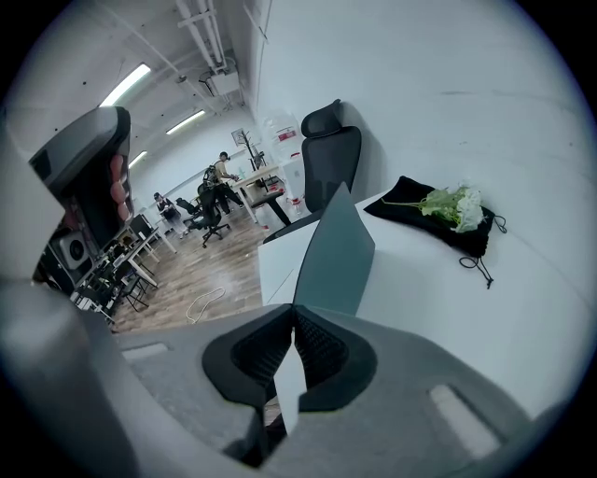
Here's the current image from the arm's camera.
depth of point (418, 203) 1.0 feet
At what distance from the camera does point (196, 258) appear? 7.5 feet
What's the distance to point (221, 192) from the camera position? 9.9 feet
Compute the depth of point (250, 271) in camera coordinates. 5.1 feet
Is it point (288, 125) or point (206, 200) that's farther from the camera? Point (206, 200)
